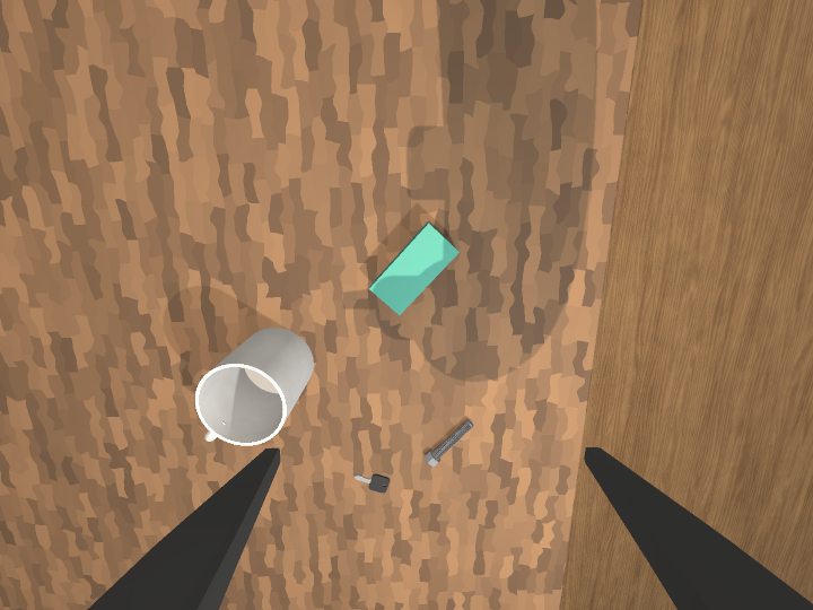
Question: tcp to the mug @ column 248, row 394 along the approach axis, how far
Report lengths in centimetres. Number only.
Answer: 27.2

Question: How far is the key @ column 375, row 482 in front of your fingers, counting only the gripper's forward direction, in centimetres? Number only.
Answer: 28.7

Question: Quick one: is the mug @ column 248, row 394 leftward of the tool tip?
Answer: yes

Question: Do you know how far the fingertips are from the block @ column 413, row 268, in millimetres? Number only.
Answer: 265

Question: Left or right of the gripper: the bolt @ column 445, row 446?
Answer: right

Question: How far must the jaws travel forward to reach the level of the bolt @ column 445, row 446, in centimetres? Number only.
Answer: 27.7

